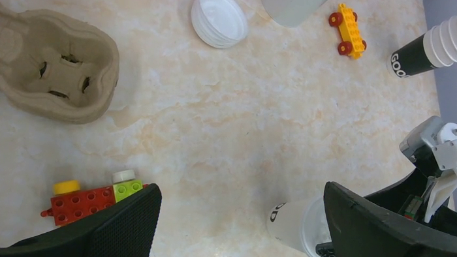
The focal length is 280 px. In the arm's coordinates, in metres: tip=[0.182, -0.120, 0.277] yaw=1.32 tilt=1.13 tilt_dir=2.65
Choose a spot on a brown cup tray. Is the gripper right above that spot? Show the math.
Brown cup tray: pixel (32, 61)
Where the gripper would land: (153, 201)
Gap right in the image ≈ -0.144 m
Gap up in the image ≈ 0.143 m
Image right, in the arm's axes = (cos(yaw), sin(yaw)) = (cos(1.32), sin(1.32)) = (0.248, 0.969)
Image up, in the arm's axes = (-sin(yaw), cos(yaw)) = (-0.969, 0.248)
Move = gap right * image right + gap up * image up = -0.144 * (0.248, 0.969) + 0.143 * (-0.969, 0.248) = (-0.174, -0.104) m
Goal = tip + move = (0.182, -0.120) + (-0.174, -0.104) = (0.008, -0.224) m
Length of the move = sqrt((-0.174)^2 + (-0.104)^2) = 0.203 m
Lined up (within 0.02 m)? 0.203 >= 0.02, so no
